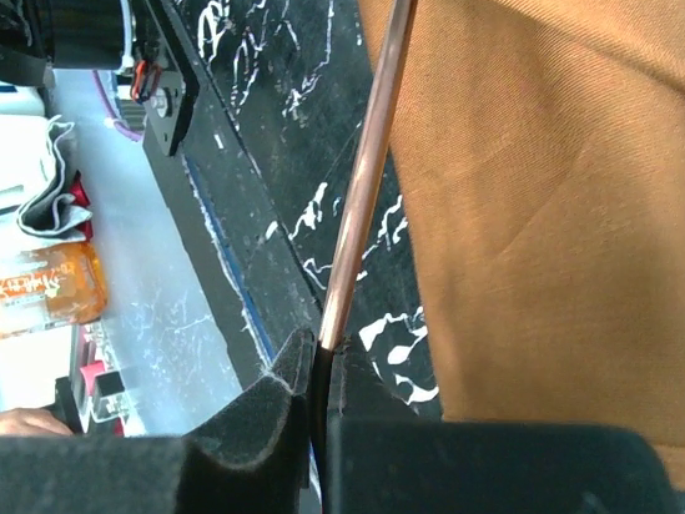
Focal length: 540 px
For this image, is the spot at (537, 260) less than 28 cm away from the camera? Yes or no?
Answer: yes
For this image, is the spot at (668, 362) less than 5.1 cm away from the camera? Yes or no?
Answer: no
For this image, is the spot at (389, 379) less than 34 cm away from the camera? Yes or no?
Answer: yes
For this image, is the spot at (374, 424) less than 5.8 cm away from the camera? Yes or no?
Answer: yes
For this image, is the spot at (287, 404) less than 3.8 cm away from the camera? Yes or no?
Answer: no
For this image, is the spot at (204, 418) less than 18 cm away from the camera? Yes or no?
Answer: no
